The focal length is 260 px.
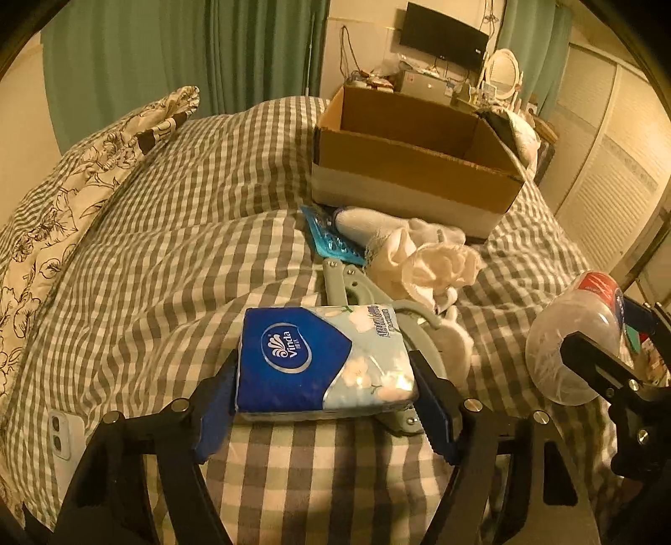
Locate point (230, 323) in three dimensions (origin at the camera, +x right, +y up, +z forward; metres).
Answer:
(-0.058, -0.022, 0.148)

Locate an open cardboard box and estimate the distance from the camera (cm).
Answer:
(411,146), 19.2 cm

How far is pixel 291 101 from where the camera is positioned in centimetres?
37.9

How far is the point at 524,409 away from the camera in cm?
12.7

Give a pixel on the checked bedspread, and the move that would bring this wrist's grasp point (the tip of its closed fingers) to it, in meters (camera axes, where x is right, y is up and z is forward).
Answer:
(188,234), offset (-0.157, 0.095, 0.134)

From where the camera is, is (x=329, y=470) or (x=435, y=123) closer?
(x=329, y=470)

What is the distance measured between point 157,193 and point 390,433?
44.4cm

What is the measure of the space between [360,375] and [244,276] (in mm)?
120

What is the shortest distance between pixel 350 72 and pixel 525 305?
84.78 inches

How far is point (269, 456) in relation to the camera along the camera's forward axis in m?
0.09

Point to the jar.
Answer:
(551, 343)

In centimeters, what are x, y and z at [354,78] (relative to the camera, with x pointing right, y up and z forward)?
(21.2, 151.5, 141.6)

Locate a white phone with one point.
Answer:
(65, 436)

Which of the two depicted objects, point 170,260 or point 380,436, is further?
point 170,260

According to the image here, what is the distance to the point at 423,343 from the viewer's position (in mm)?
137

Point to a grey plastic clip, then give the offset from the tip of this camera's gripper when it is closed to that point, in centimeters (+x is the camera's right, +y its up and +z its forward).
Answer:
(347, 285), offset (1.5, 3.5, 4.0)

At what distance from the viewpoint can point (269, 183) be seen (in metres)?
0.29

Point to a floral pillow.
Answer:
[84, 176]

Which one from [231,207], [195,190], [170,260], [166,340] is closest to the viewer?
[166,340]

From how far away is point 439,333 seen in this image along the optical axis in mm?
143

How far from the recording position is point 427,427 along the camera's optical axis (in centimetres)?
8.1

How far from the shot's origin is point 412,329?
143 millimetres

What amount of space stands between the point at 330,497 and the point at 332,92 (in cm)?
229.0
